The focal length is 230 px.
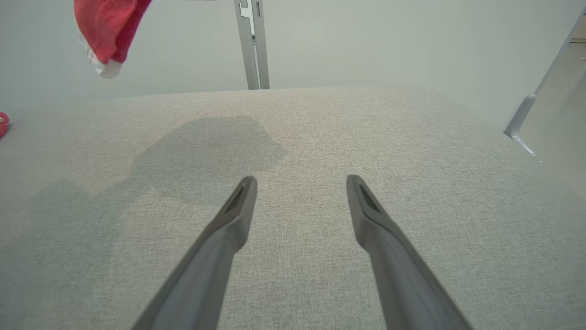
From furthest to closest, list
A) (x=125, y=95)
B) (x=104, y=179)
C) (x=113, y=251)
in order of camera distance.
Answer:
(x=125, y=95) → (x=104, y=179) → (x=113, y=251)

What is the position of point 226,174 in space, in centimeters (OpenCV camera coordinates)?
(-7.9, 1.3, 27.0)

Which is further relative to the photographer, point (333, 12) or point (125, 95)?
point (125, 95)

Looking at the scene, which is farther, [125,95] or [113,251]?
[125,95]

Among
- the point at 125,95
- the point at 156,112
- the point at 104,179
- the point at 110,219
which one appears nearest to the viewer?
the point at 110,219

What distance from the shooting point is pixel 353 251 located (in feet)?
0.67

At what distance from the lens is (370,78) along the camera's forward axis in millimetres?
790

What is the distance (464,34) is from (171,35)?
36.33 inches

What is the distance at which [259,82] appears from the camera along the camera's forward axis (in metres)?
0.79

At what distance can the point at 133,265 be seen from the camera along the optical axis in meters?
0.20

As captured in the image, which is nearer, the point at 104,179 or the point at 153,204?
the point at 153,204

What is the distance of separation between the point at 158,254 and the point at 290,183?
14.5 cm

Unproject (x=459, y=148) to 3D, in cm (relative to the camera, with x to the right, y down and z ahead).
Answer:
(23.3, -2.1, 31.1)

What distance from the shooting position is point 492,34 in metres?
0.70

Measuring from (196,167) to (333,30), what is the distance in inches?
25.05

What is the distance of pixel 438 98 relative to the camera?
44.9 cm

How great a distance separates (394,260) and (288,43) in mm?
764

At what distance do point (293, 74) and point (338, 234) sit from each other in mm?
673

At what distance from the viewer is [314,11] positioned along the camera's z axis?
659 mm

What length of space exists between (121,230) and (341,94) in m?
0.42

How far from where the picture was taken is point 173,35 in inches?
26.55

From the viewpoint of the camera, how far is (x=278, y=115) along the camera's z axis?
37.7cm

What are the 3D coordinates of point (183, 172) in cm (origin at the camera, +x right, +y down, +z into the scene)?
(-13.1, 1.0, 27.2)
